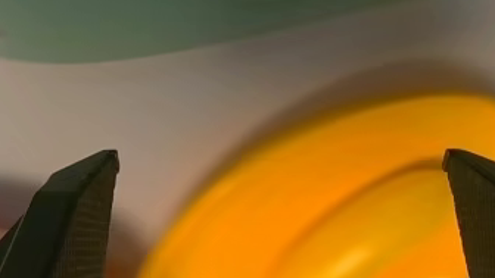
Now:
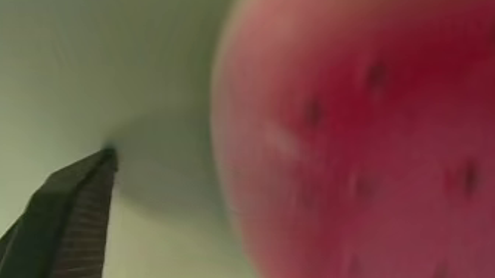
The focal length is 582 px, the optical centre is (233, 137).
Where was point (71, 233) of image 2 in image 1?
on the gripper
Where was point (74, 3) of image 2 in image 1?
out of view
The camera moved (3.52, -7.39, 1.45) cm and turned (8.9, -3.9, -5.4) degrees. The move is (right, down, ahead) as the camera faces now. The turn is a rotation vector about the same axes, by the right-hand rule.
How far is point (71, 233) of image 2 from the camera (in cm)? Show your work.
Same point in image 1: it moves with the camera, so can't triangulate
Estimated depth ≈ 9.8 cm
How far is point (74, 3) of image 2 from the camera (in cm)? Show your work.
Same point in image 1: out of view, so can't triangulate
Estimated depth ≈ 11.3 cm
